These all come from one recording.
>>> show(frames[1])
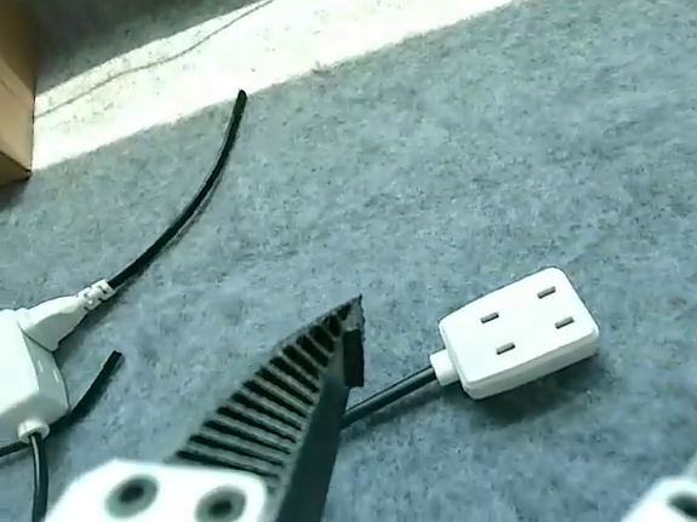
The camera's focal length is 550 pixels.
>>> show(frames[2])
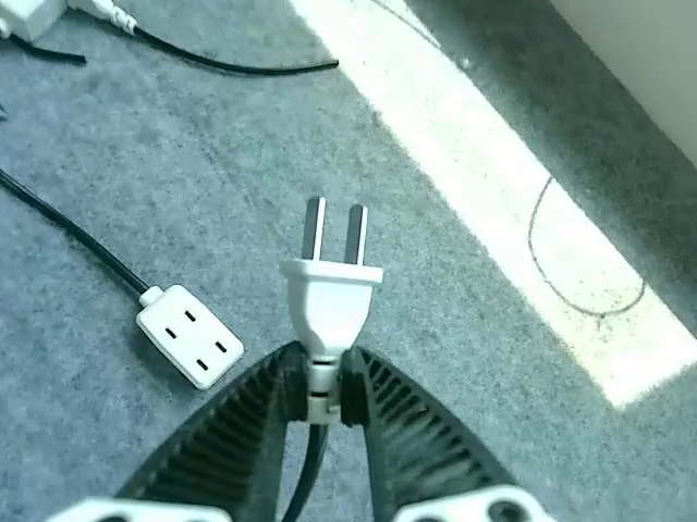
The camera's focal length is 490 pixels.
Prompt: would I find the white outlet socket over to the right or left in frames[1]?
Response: Right

